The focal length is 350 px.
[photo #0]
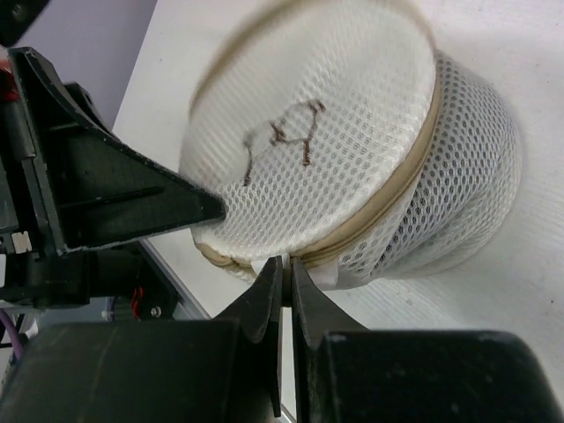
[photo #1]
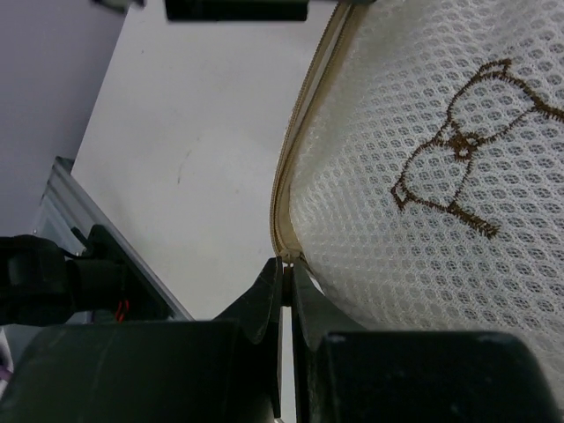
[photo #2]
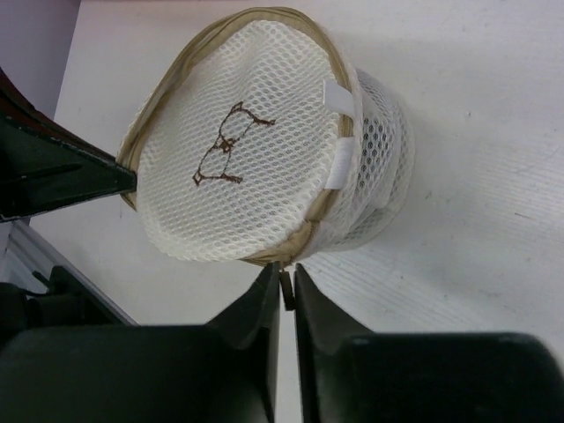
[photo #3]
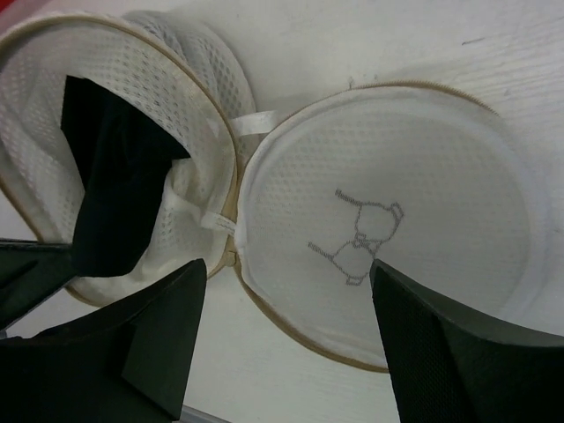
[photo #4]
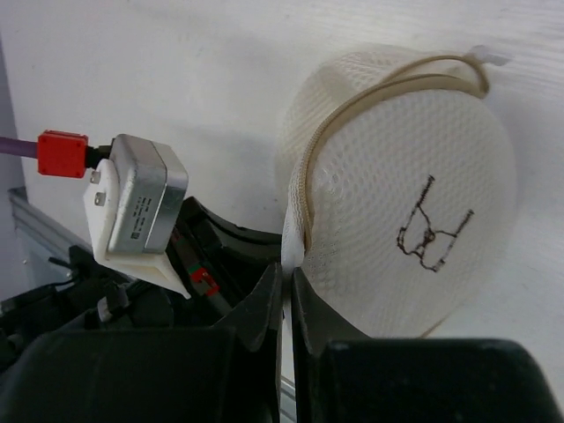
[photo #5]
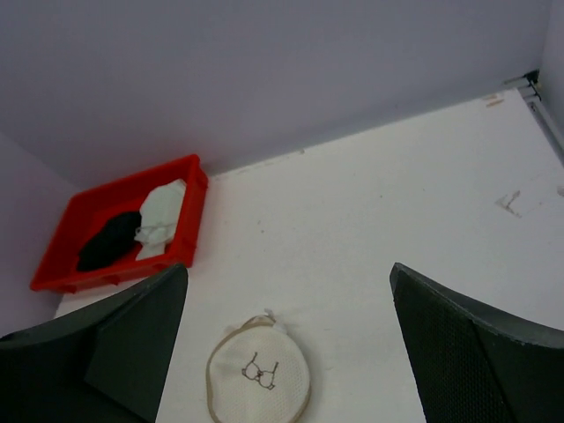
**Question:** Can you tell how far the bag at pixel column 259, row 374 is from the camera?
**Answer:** Approx. 509 millimeters.

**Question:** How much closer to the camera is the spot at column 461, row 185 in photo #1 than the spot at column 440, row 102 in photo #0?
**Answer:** 20 millimeters.

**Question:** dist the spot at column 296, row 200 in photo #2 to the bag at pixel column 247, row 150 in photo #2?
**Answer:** Approx. 45 millimeters.

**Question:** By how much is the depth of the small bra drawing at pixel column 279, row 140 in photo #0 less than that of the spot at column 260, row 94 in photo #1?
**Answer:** 190 millimeters.

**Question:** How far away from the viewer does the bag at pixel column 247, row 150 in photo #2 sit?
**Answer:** Approx. 191 millimeters.

